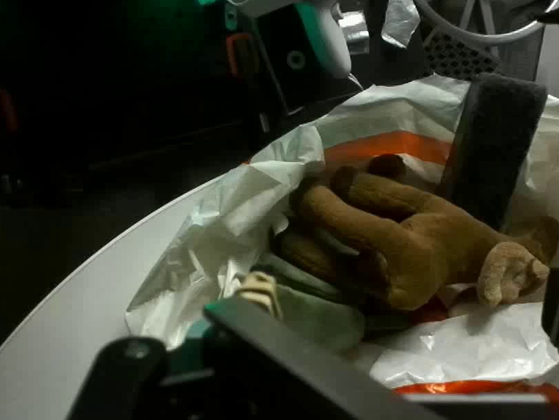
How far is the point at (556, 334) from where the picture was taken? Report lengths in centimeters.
The camera is 14.9 centimeters from the point at (556, 334).

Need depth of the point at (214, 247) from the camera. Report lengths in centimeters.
Depth: 35.7 centimeters.

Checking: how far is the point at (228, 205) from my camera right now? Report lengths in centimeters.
Estimated at 34.6 centimeters.

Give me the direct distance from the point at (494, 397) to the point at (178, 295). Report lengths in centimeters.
Estimated: 29.7 centimeters.

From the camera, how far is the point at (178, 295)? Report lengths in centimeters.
36.6 centimeters, roughly.

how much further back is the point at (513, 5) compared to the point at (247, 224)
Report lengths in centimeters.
Around 116.8 centimeters deeper.

